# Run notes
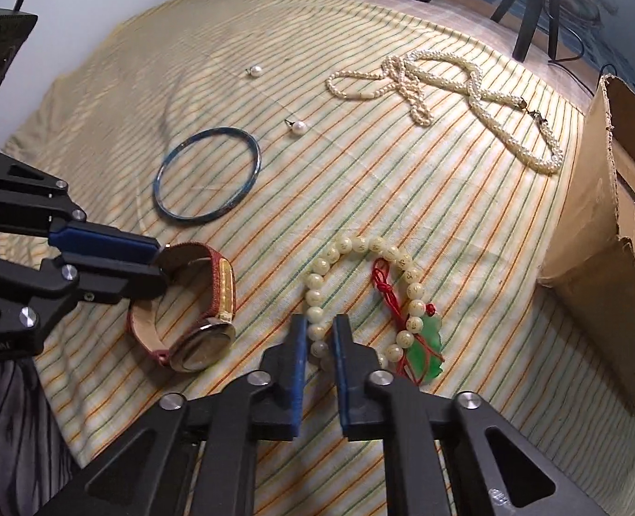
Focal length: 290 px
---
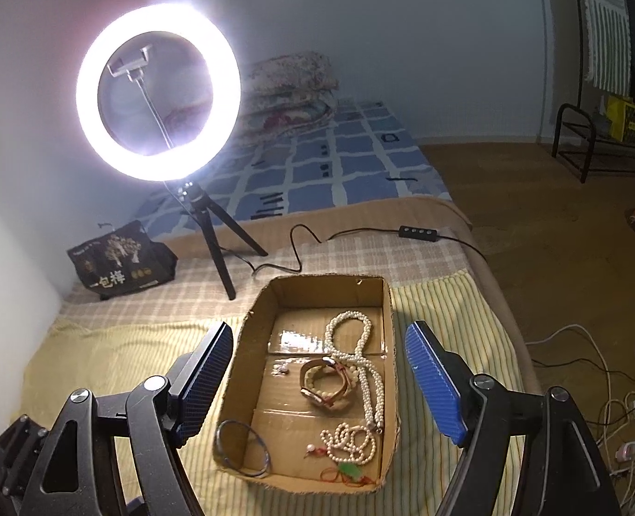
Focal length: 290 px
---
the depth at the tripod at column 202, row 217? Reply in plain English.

The camera is 0.426 meters from the tripod at column 202, row 217.

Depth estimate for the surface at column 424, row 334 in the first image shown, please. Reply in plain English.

Roughly 0.114 meters from the viewpoint.

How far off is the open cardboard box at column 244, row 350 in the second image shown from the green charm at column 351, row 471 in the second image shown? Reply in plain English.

~0.188 meters

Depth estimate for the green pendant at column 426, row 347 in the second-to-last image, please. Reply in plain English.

It's about 0.112 meters away.

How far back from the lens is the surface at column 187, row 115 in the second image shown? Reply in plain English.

About 0.317 meters.

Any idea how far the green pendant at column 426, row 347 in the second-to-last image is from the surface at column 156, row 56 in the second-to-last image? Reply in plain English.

~0.361 meters

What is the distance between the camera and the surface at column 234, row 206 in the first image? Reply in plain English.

It's about 0.144 meters away.

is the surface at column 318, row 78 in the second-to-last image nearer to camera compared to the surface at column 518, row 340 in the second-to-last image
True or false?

False.

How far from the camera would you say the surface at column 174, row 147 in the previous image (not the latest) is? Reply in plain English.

0.165 meters, roughly.

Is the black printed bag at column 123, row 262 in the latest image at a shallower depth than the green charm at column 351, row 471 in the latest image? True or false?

False.

